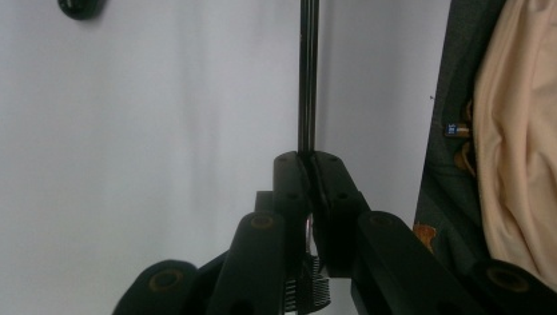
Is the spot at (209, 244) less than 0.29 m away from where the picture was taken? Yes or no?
Yes
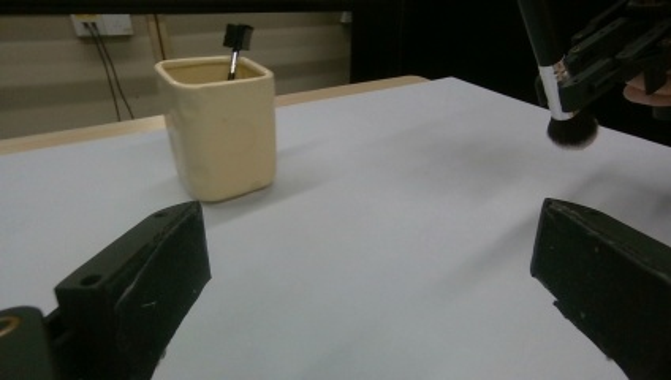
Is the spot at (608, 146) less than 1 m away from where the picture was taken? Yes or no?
Yes
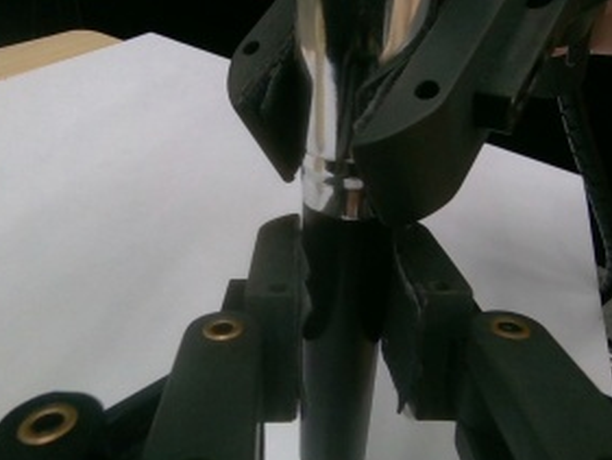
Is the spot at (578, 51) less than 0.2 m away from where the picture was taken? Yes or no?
Yes
